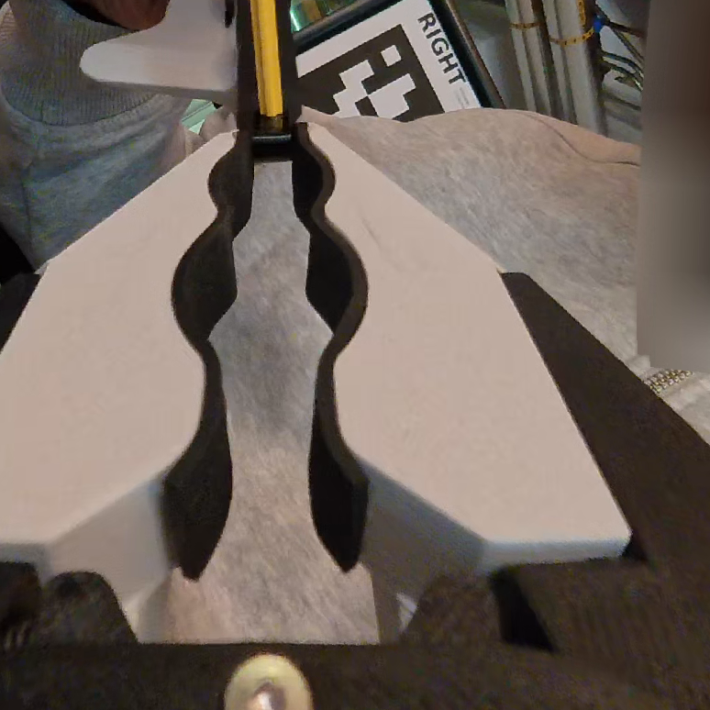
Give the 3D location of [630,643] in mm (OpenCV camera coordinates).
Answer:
(21, 21, 66)

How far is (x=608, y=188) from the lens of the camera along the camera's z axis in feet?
1.085

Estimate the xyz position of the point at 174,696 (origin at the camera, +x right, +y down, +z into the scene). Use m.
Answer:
(-0.013, 0.022, 0.056)

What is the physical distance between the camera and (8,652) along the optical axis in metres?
0.062

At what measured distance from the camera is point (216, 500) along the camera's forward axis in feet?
0.268

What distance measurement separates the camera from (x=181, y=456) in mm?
73

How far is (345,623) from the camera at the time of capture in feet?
0.812

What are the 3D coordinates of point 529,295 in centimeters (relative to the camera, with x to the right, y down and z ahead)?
(2.1, -0.8, 9.5)

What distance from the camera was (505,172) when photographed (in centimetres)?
34.4

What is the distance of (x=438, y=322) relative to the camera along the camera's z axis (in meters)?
0.090

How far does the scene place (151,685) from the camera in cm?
5.6

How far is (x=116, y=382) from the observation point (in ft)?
0.259
